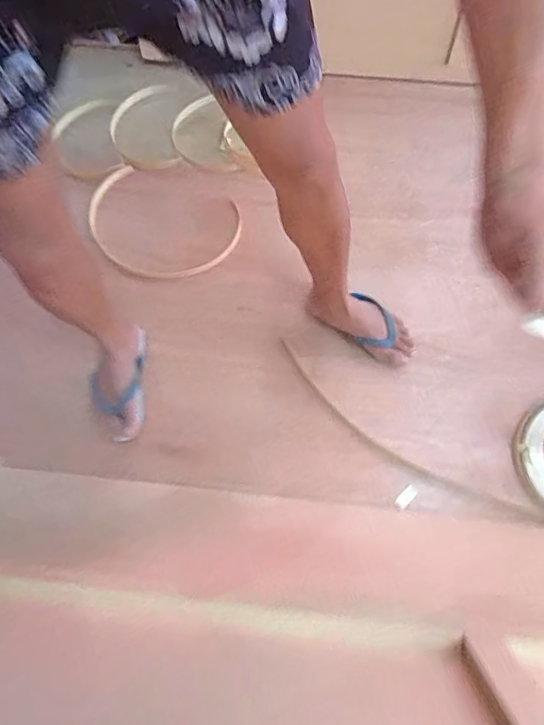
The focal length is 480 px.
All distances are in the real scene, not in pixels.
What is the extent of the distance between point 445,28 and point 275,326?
33.94 inches

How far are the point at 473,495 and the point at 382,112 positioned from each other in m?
0.963

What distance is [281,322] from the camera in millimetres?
1041

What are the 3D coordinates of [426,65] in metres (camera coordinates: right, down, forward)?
(0.393, -0.757, 1.229)

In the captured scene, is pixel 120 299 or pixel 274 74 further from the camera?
pixel 120 299

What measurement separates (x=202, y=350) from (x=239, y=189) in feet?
1.390

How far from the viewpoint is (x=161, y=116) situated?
1.247 metres

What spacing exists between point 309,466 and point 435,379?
0.330 metres

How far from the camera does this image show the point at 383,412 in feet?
3.290

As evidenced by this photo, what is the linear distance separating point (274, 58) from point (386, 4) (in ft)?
3.220

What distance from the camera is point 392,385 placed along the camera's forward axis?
1.028 metres

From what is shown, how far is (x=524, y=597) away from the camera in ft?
2.655

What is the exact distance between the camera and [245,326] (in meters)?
1.061

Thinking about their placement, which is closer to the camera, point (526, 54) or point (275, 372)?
point (526, 54)

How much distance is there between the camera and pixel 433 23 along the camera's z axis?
119.0 cm

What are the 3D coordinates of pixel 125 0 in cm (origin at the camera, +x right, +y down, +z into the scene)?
(-13.5, -33.4, 44.4)

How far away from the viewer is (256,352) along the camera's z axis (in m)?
1.044

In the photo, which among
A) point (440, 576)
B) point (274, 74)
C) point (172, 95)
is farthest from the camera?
point (172, 95)

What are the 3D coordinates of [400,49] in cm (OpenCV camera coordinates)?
(33.1, -80.5, 124.2)

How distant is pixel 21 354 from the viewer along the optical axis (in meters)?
1.174

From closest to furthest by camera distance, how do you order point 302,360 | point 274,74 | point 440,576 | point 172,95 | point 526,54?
1. point 526,54
2. point 274,74
3. point 440,576
4. point 302,360
5. point 172,95

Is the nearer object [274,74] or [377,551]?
[274,74]

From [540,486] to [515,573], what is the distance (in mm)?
172
